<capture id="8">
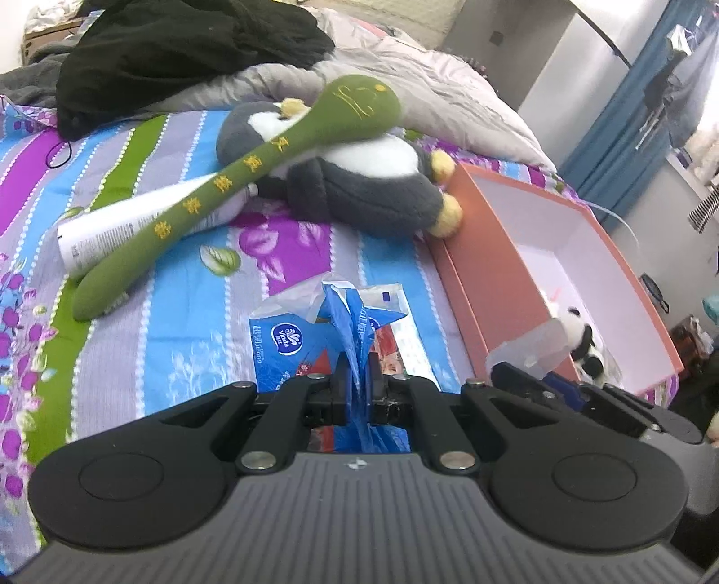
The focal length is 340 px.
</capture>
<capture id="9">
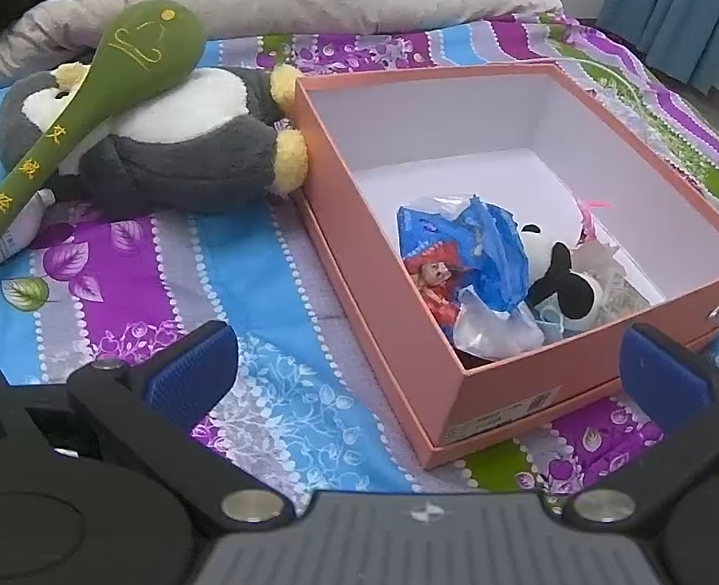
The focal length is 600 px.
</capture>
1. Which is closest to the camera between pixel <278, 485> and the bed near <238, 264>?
Pixel <278, 485>
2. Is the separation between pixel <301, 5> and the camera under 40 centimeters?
No
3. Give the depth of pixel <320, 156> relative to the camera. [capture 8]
37 centimeters
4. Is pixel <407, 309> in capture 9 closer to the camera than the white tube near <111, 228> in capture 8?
No
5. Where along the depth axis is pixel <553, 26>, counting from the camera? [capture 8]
124 centimeters
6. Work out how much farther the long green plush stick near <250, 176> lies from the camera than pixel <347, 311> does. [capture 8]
16 centimeters
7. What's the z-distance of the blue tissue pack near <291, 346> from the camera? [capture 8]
15 centimeters
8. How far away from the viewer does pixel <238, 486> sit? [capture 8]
5 centimeters
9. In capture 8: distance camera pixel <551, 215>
50 centimeters
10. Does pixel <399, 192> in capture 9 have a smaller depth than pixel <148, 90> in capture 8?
No
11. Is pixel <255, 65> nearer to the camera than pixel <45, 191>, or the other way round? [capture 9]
Pixel <45, 191>
